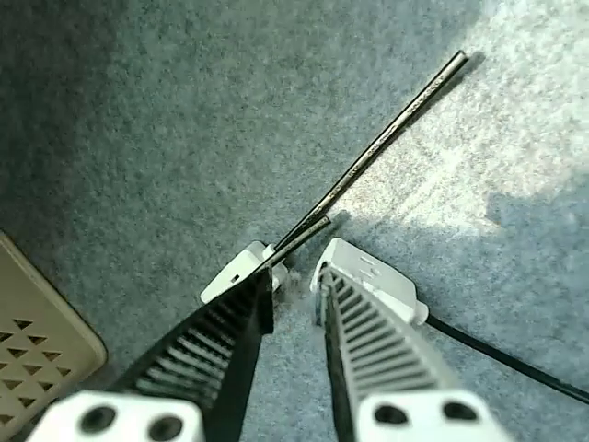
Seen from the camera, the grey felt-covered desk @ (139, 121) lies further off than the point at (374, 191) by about 3.9 cm.
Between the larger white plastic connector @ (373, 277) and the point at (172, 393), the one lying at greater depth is the larger white plastic connector @ (373, 277).
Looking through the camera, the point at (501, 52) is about 16.3 cm away.
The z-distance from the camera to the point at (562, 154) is 16.7 cm.
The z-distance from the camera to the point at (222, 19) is 20.1 cm.
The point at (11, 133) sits 28.8 cm from the camera.
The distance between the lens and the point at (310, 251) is 23.0 cm.
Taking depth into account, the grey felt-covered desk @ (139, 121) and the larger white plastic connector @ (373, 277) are 16.1 cm apart.
